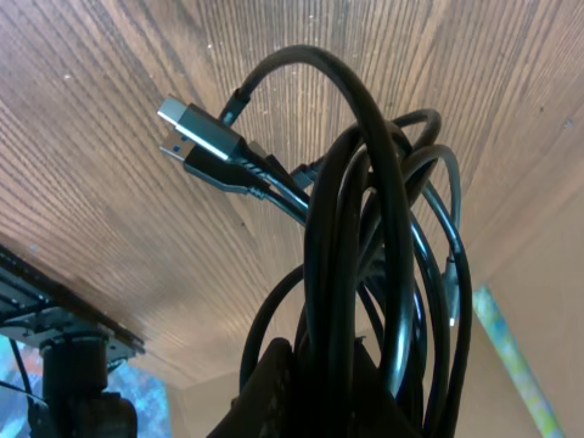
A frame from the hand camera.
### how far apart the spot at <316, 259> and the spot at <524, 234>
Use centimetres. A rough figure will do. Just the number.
80

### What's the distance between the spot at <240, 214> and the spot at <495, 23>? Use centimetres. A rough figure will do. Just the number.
28

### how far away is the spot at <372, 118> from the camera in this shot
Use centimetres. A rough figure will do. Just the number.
9

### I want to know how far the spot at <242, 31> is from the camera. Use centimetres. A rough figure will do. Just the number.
24

